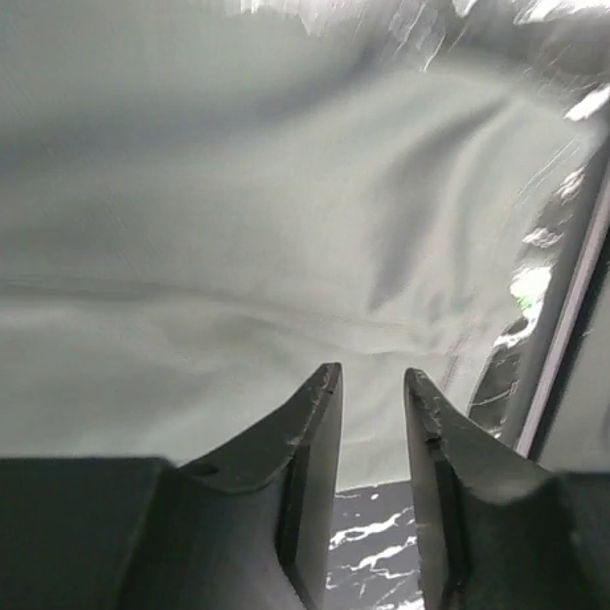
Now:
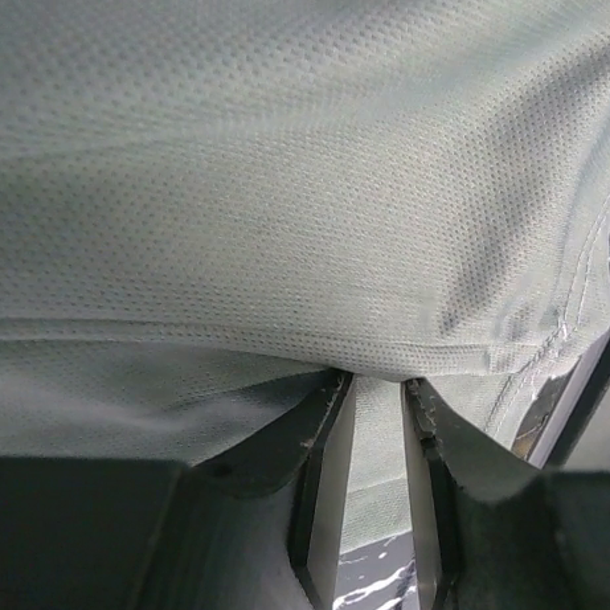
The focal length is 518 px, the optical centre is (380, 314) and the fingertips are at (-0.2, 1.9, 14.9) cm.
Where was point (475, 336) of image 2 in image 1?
[397, 316]
